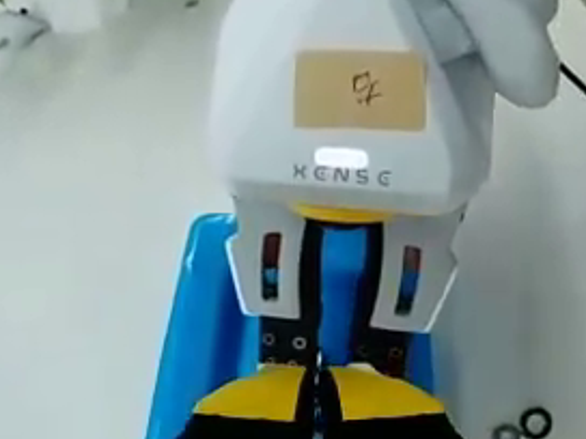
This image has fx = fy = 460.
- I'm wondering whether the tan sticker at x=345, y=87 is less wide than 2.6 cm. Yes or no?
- Yes
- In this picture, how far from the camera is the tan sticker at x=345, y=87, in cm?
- 8.8 cm
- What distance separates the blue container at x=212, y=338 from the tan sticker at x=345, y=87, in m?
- 0.191 m
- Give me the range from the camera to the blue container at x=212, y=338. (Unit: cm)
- 23.2 cm
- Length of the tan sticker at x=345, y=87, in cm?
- 2.6 cm
